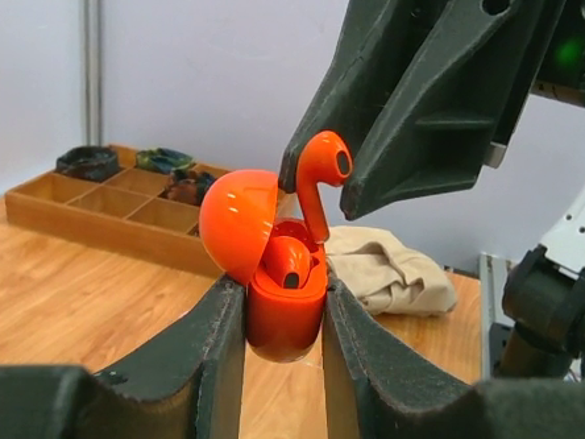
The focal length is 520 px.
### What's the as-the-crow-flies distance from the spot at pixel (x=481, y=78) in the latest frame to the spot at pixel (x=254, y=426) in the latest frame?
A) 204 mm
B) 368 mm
B

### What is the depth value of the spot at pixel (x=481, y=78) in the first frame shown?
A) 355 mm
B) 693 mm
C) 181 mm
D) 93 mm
C

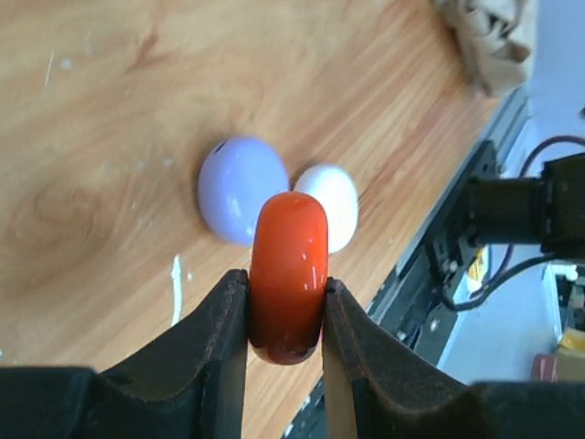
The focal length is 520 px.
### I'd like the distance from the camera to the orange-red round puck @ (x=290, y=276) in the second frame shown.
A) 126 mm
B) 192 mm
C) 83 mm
A

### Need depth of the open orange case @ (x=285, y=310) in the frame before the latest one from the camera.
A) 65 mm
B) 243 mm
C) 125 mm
C

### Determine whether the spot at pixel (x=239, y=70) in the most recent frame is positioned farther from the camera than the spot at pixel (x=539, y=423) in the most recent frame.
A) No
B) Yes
B

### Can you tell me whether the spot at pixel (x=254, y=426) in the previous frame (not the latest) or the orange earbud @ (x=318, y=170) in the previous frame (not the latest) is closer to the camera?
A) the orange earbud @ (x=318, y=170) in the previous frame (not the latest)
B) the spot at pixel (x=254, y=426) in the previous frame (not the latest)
A

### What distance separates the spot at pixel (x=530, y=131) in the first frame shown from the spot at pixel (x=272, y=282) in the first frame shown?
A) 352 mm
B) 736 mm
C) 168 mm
B

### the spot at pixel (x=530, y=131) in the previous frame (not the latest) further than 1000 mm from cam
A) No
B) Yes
A

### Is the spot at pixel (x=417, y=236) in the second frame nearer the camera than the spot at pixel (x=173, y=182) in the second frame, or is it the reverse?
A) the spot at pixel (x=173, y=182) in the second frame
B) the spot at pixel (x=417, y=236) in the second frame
A

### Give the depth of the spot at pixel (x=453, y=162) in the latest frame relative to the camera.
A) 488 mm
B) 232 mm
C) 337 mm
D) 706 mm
A

